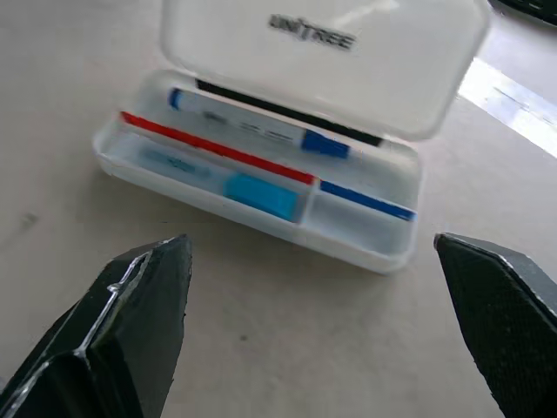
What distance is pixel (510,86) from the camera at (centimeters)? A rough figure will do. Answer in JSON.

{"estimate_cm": 29}

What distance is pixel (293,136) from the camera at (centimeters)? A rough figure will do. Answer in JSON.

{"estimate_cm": 23}

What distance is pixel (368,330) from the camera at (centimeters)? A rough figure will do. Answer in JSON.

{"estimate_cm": 17}

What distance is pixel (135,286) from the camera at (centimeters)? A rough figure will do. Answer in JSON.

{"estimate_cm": 7}

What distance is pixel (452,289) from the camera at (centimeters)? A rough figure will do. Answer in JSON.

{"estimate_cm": 9}

